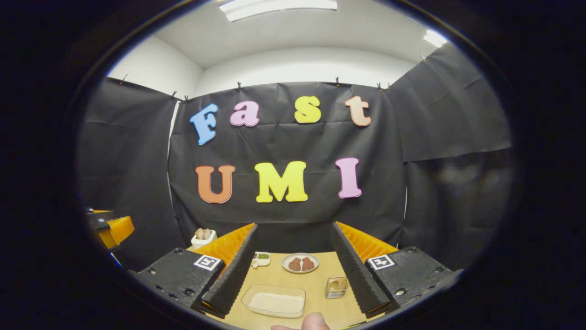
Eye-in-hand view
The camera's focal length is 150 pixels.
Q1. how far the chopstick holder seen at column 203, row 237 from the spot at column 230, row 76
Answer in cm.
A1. 182.8

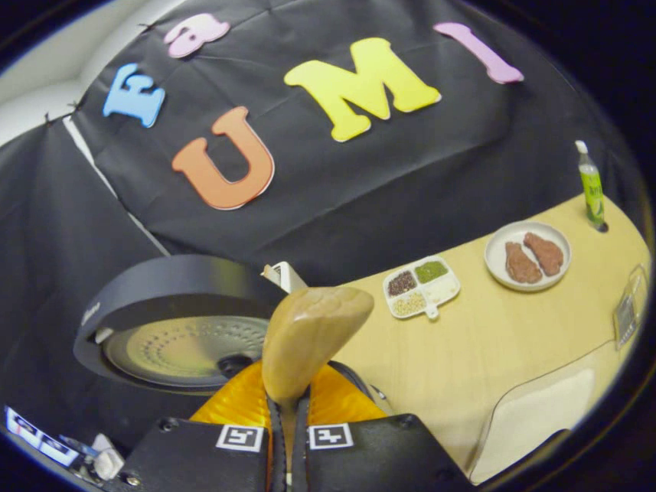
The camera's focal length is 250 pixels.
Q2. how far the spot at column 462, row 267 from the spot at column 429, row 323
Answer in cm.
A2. 17.6

